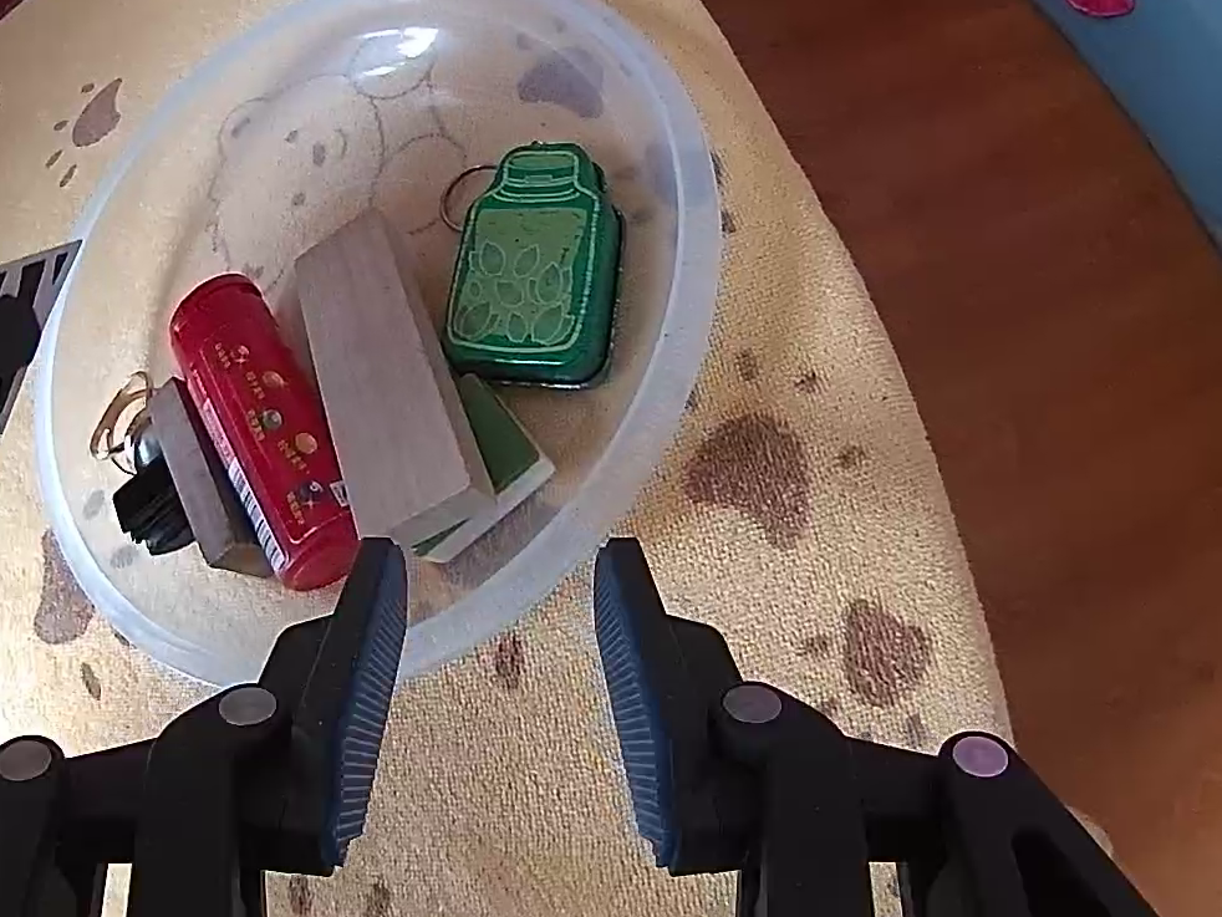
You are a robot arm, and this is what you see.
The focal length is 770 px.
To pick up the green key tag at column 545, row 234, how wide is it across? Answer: About 4 centimeters, judging by the image.
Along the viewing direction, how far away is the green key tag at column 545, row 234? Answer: Estimated at 19 centimeters.
